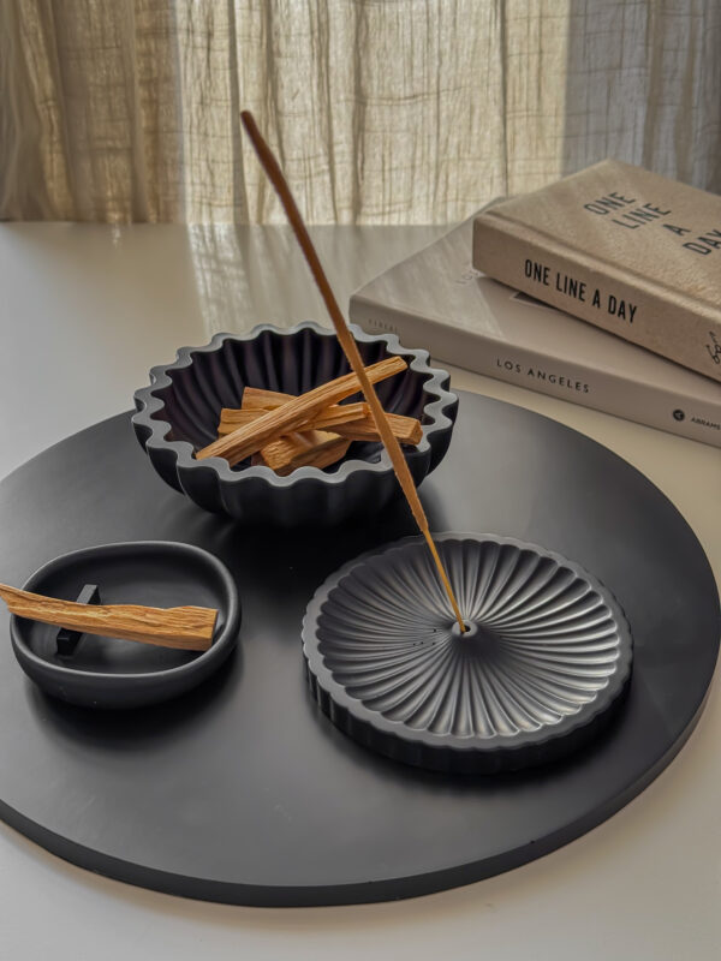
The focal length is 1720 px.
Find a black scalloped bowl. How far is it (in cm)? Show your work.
Pixel: (291, 372)
Endpoints: (135, 423), (454, 421)
Apparent size = sqrt((454 - 135)^2 + (423 - 421)^2) = 319 px
Real size: about 14.8 cm
Depth = focal length * real size / apparent size = 1720 * 14.8 / 319 = 79.8 cm
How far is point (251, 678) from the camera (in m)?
0.694
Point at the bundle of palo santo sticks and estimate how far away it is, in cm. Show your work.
Pixel: (307, 424)
Endpoints: (196, 455), (412, 417)
Apparent size = sqrt((412 - 196)^2 + (455 - 417)^2) = 219 px
Real size: about 10.0 cm
Depth = focal length * real size / apparent size = 1720 * 10.0 / 219 = 78.5 cm
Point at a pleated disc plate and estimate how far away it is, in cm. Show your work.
Pixel: (474, 673)
Endpoints: (303, 644), (630, 663)
Apparent size = sqrt((630 - 303)^2 + (663 - 644)^2) = 328 px
Real size: about 13.0 cm
Depth = focal length * real size / apparent size = 1720 * 13.0 / 328 = 68.2 cm
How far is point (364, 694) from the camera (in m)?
0.670
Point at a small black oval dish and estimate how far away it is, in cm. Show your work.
Pixel: (129, 658)
Endpoints: (21, 663), (234, 584)
Apparent size = sqrt((234 - 21)^2 + (663 - 584)^2) = 227 px
Real size: about 9.2 cm
Depth = focal length * real size / apparent size = 1720 * 9.2 / 227 = 69.7 cm
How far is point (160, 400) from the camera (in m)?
0.787
